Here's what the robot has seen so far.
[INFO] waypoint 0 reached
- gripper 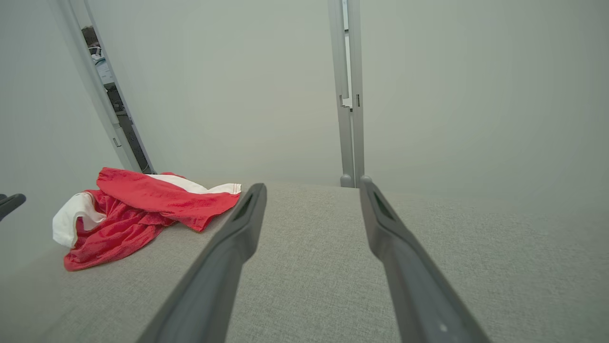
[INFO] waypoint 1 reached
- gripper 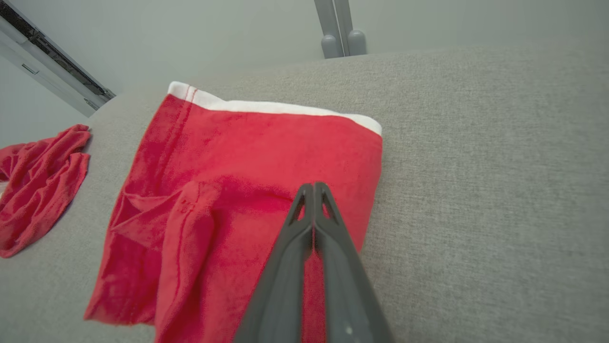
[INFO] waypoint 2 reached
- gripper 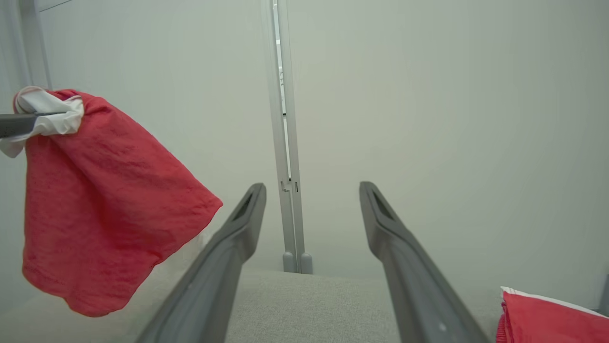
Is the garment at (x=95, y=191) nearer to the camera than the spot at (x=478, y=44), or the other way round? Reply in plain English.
Comparing the spot at (x=478, y=44) with the garment at (x=95, y=191), the nearer to the camera is the garment at (x=95, y=191).
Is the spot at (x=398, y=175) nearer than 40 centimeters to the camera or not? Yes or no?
no
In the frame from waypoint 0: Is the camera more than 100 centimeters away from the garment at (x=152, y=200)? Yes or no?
no
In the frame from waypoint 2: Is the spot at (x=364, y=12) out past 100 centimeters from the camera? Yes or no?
no
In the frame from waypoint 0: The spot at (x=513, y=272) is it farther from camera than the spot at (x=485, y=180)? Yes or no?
no
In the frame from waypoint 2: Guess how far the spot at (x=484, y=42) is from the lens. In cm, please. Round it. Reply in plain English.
Relative to the camera, the spot at (x=484, y=42) sits at a depth of 61 centimeters.
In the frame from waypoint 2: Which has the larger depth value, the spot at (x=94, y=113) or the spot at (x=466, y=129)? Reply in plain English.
Comparing the spot at (x=466, y=129) and the spot at (x=94, y=113), the more distant object is the spot at (x=466, y=129).
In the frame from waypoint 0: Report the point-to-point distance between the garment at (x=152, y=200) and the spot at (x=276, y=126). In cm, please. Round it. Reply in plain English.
The distance of the garment at (x=152, y=200) from the spot at (x=276, y=126) is about 50 centimeters.
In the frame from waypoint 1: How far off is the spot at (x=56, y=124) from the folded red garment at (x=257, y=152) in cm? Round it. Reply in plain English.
As the crow flies, the folded red garment at (x=257, y=152) to the spot at (x=56, y=124) is 96 centimeters.
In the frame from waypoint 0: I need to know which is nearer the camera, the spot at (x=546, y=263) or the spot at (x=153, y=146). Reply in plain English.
In the depth comparison of the spot at (x=546, y=263) and the spot at (x=153, y=146), the closer one is the spot at (x=546, y=263).
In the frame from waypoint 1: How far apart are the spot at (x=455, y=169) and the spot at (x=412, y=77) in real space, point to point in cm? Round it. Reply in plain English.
The distance of the spot at (x=455, y=169) from the spot at (x=412, y=77) is about 11 centimeters.
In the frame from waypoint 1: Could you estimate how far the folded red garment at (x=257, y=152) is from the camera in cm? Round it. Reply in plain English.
Looking through the camera, the folded red garment at (x=257, y=152) is about 14 centimeters away.
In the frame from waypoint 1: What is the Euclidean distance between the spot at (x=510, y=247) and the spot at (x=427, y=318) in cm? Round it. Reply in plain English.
Between the spot at (x=510, y=247) and the spot at (x=427, y=318), the distance is 6 centimeters.
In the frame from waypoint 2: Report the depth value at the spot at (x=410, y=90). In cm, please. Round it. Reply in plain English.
The scene depth at the spot at (x=410, y=90) is 67 centimeters.
